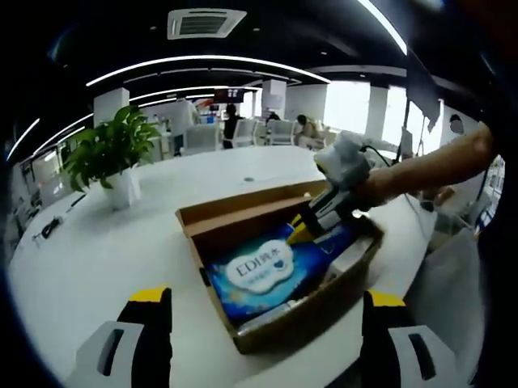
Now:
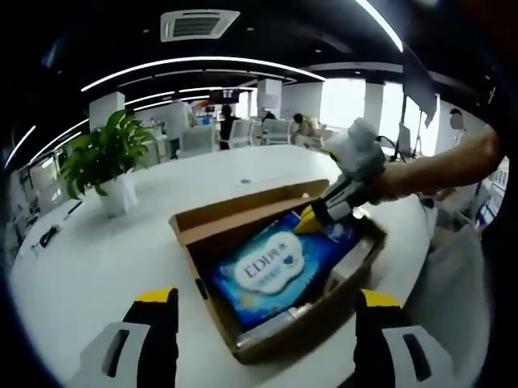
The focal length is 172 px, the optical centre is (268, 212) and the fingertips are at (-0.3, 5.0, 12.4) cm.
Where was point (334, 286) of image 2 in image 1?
[332, 278]
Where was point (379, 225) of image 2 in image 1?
[377, 225]
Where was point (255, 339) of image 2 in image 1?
[255, 324]
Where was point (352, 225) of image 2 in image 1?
[349, 225]
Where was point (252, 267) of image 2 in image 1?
[244, 267]
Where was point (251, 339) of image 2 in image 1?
[251, 326]
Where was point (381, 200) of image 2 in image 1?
[370, 206]
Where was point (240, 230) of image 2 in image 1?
[243, 226]
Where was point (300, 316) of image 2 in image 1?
[297, 306]
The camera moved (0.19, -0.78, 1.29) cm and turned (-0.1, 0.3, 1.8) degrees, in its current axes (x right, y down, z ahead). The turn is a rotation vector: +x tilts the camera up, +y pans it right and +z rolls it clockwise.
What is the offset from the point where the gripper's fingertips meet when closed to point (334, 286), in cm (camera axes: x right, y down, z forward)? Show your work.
Same point in image 1: (332, 278)
Lens distortion: large, but it has little effect on this depth
With the camera's turn undone = (332, 278) rotated by (0.1, -0.3, -1.8) degrees = (333, 276)
Shift in y = 276 − 286 = -10 px
Pixels from centre = 276 − 212 = 64 px
Depth = (focal length × move down − pixels from centre × move ahead) ÷ shift = (172 × (-0.78) − 64 × 1.29) ÷ (-10) = (-134.16 − 82.56) ÷ (-10) = -216.72 ÷ (-10) = 21.7 cm
Right of the camera ≈ 9.6 cm
Down from the camera ≈ 10.6 cm
Offset = (right, down, depth) − fingertips = (9.6, 10.6, 21.7) − (-0.3, 5.0, 12.4) = (9.9, 5.6, 9.3) cm
Would the fingertips close on that exact spot? no
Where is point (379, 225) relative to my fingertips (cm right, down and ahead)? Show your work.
Same point in image 1: (377, 225)
Lens distortion: too large to triangulate
Depth by eye ≈ 26.2 cm
Right of the camera ≈ 20.0 cm
Down from the camera ≈ 2.4 cm
Offset = (right, down, depth) − fingertips = (20.0, 2.4, 26.2) − (-0.3, 5.0, 12.4) = (20.3, -2.6, 13.8) cm
Would the fingertips close on that exact spot? no
